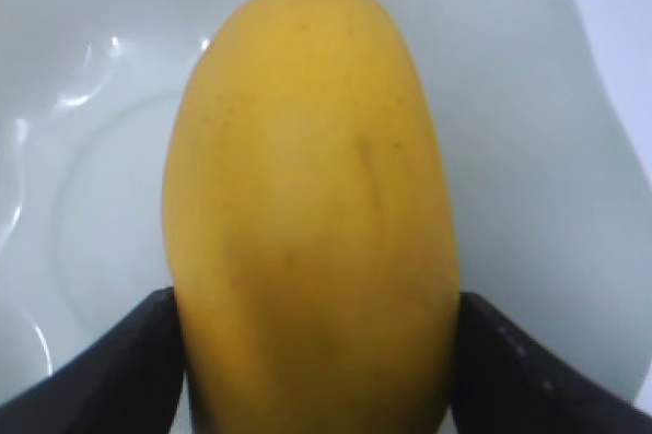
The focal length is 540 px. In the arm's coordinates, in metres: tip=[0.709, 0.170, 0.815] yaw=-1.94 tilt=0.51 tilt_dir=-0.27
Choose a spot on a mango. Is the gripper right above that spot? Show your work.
Mango: pixel (313, 196)
Going straight down, the gripper lands at: (312, 329)
Offset right in the picture ≈ 0.002 m
Offset up in the picture ≈ 0.025 m
Picture right, in the arm's axes = (cos(yaw), sin(yaw)) = (cos(-1.94), sin(-1.94)) = (-0.361, -0.933)
Picture up, in the arm's axes = (-sin(yaw), cos(yaw)) = (0.933, -0.361)
Move = offset right × picture right + offset up × picture up = 0.002 × (-0.361, -0.933) + 0.025 × (0.933, -0.361) = (0.023, -0.011) m
Target = tip + move = (0.709, 0.170) + (0.023, -0.011) = (0.732, 0.159) m
Length of the move = √(0.023² + (-0.011)²) = 0.025 m
Lined up (within 0.02 m)? 0.025 ≥ 0.02, so no
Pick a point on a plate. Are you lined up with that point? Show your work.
Plate: pixel (73, 120)
Going straight down, the gripper lands at: (312, 329)
Offset right in the picture ≈ -0.078 m
Offset up in the picture ≈ 0.059 m
Picture right, in the arm's axes = (cos(yaw), sin(yaw)) = (cos(-1.94), sin(-1.94)) = (-0.361, -0.933)
Picture up, in the arm's axes = (-sin(yaw), cos(yaw)) = (0.933, -0.361)
Move = offset right × picture right + offset up × picture up = -0.078 × (-0.361, -0.933) + 0.059 × (0.933, -0.361) = (0.083, 0.051) m
Target = tip + move = (0.709, 0.170) + (0.083, 0.051) = (0.792, 0.221) m
Length of the move = √(0.083² + 0.051²) = 0.097 m
Lined up (within 0.02 m)? 0.097 ≥ 0.02, so no
